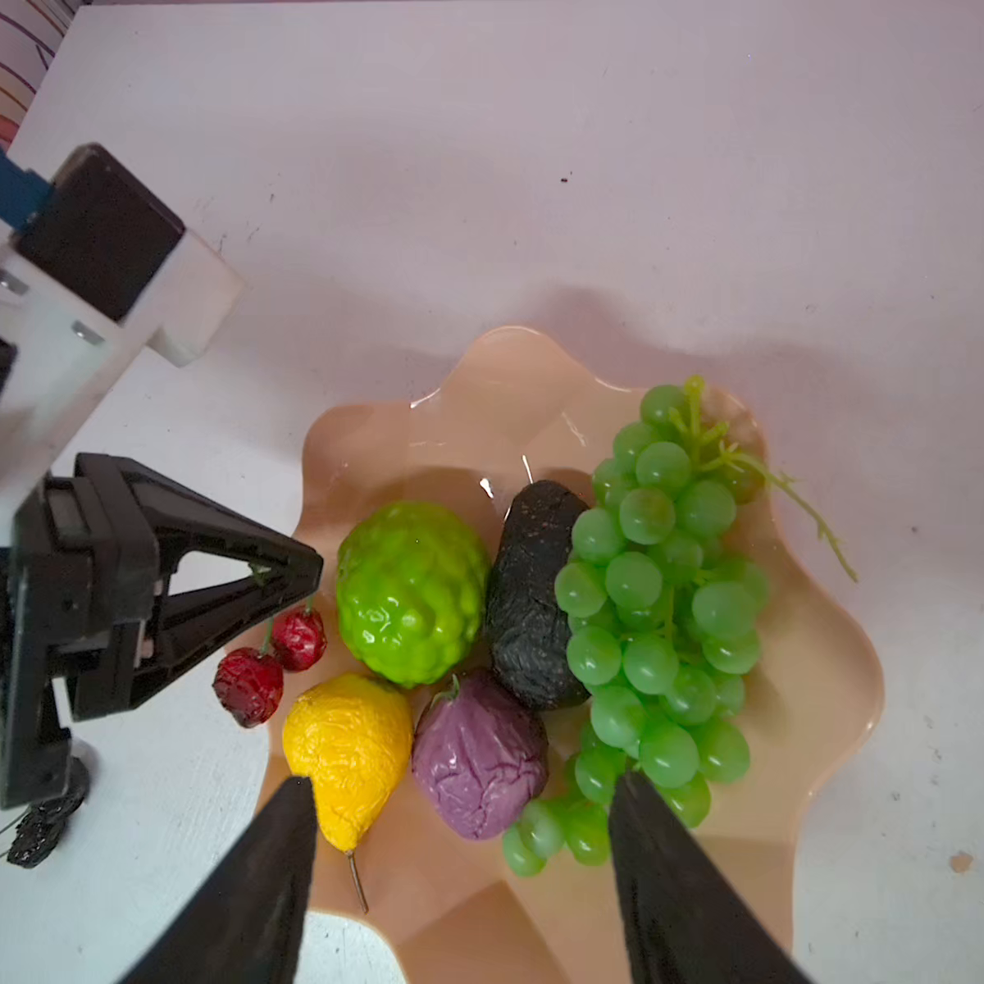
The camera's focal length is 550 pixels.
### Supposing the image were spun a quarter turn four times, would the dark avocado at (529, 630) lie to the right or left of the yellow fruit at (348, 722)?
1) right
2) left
1)

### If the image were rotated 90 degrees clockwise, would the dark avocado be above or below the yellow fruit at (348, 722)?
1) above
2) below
2)

